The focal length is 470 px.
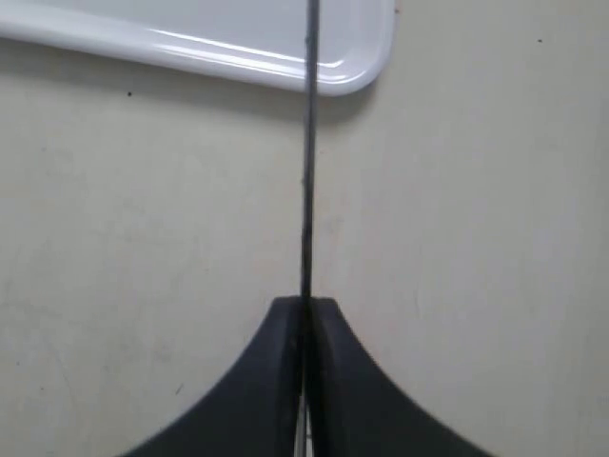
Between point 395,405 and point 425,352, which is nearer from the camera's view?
point 395,405

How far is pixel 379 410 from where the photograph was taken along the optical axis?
0.070 meters

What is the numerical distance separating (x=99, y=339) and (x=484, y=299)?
185 mm

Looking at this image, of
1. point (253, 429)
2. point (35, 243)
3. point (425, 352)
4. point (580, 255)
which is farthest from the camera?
point (580, 255)

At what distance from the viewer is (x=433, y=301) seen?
237 mm

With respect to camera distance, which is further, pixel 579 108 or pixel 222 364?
pixel 579 108

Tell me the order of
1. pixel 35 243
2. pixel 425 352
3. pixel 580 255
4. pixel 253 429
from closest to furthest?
pixel 253 429 → pixel 35 243 → pixel 425 352 → pixel 580 255

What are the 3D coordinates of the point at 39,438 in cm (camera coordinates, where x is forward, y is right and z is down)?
(19.1, -10.7, 9.4)

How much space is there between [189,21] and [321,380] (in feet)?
0.611

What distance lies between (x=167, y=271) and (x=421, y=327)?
126 mm

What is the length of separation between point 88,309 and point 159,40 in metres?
0.121

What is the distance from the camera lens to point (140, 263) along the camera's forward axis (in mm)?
205

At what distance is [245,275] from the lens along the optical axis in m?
0.216

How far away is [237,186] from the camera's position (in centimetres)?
21.8

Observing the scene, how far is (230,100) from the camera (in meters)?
0.220

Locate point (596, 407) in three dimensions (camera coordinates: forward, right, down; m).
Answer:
(0.255, 0.159, 0.108)

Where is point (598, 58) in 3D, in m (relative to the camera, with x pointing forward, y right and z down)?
(0.272, 0.170, -0.085)

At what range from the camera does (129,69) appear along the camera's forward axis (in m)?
0.211

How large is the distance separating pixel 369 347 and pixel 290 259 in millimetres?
58

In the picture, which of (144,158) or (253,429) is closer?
(253,429)

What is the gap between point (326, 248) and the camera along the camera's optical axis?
226mm

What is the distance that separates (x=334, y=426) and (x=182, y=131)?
0.564 ft

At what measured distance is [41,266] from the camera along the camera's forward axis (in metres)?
0.196
